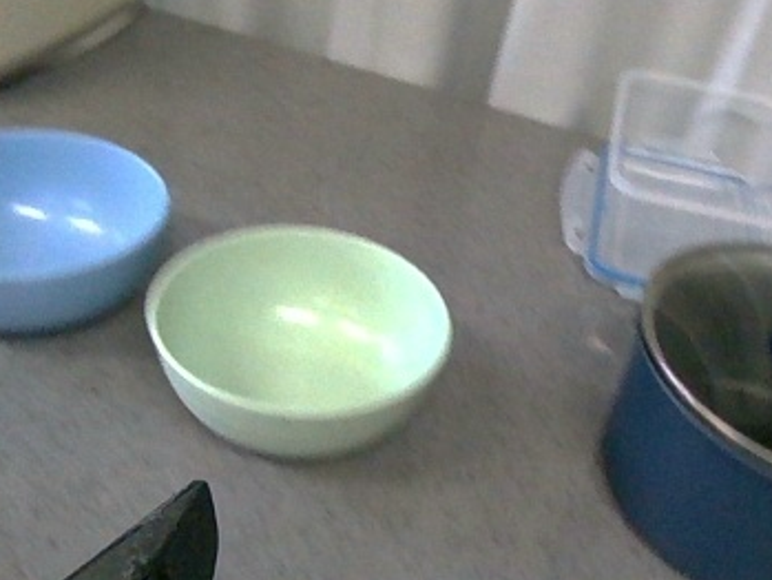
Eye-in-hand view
Please say if the green bowl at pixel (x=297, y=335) is on the left or right of the tool.
Left.
Depth to the green bowl, please. I need it in centimeters.
Roughly 45.5 centimeters.
